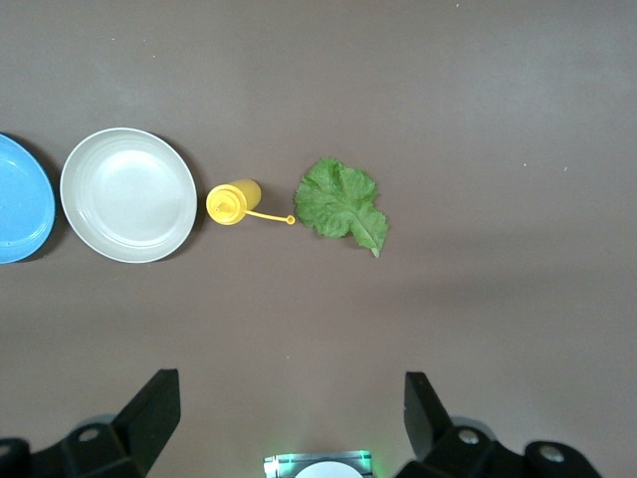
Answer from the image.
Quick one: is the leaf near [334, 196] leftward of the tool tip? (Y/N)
N.
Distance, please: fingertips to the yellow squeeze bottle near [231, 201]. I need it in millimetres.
Roughly 307 mm.
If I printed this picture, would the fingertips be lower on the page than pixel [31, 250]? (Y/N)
Y.
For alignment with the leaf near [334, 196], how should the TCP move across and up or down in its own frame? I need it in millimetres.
Right by 36 mm, up by 77 mm.
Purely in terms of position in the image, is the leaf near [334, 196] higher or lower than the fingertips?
Higher.
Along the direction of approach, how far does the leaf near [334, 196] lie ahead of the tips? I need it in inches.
Roughly 16.8 in.
